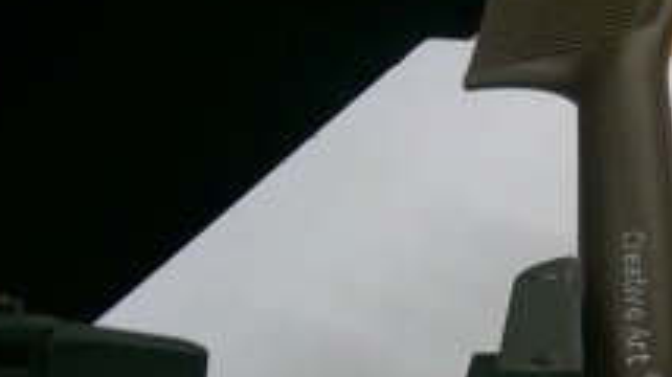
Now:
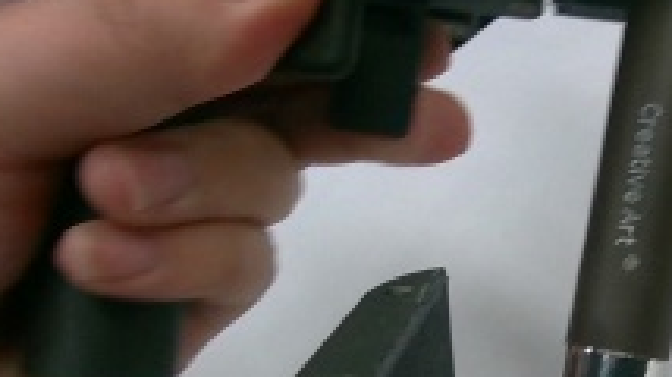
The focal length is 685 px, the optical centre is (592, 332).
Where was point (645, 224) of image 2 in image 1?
moved
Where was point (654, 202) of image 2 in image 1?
moved
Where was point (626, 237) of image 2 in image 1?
moved
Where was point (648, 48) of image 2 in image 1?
moved
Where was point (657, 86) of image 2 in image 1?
moved
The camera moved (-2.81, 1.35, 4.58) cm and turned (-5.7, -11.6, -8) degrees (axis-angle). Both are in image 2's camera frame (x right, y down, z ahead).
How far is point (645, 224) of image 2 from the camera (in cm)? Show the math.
Match in image 1: it moved, so can't triangulate
Estimated depth: about 11.8 cm
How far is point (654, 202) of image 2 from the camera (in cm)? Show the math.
Match in image 1: it moved, so can't triangulate
Estimated depth: about 11.9 cm
